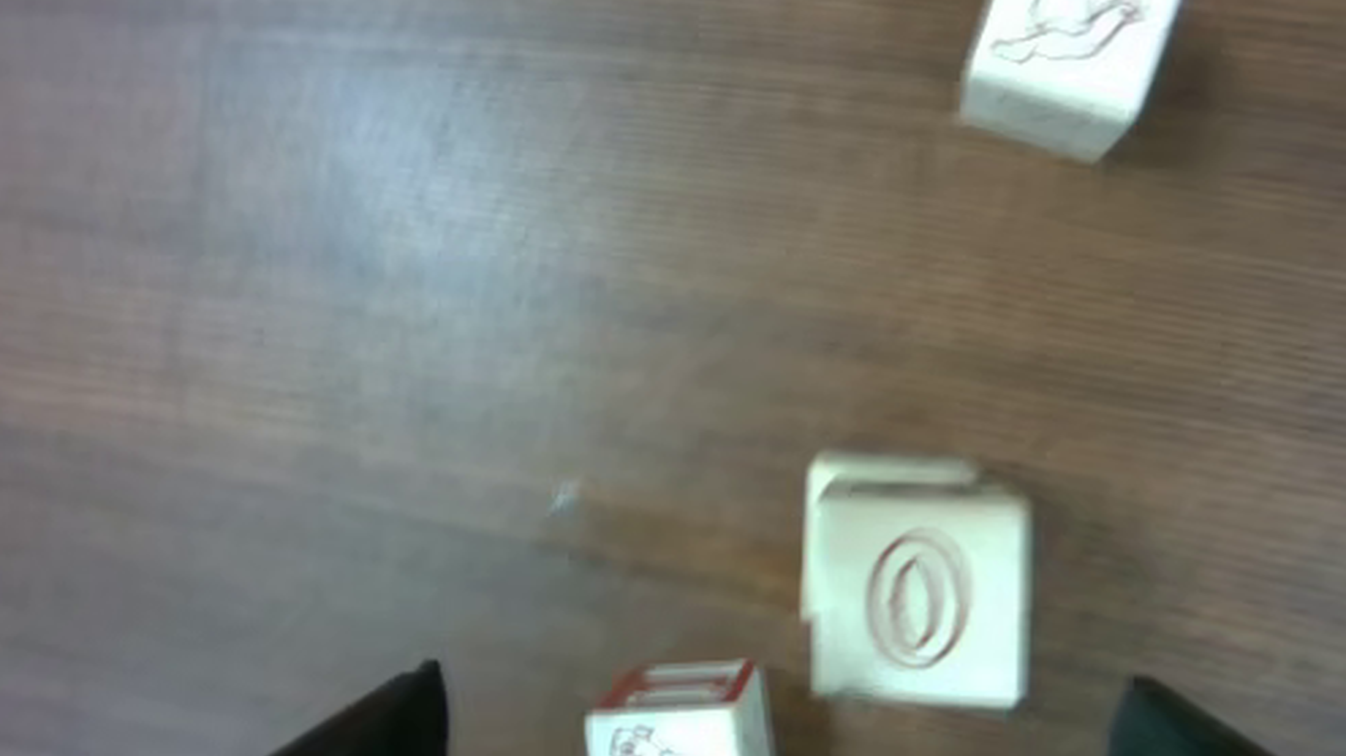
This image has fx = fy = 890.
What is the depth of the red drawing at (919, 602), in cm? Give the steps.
Actual size ≈ 2.0 cm
Edge pixels: (919, 531), (919, 667)
Size in pixels = 667 - 531 = 136 px
Distance from the camera = focal length * actual size / size in pixels = 890 * 2.0 / 136 = 13.1 cm
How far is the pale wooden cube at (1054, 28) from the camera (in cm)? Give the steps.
Actual size ≈ 3.1 cm
Edge pixels: (987, 5), (1157, 63)
Size in pixels = sqrt((1157 - 987)^2 + (63 - 5)^2) = 180 px
Distance from the camera = focal length * actual size / size in pixels = 890 * 3.1 / 180 = 15.3 cm
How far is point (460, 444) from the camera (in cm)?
20.5
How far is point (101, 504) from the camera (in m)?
0.22
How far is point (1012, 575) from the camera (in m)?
0.13
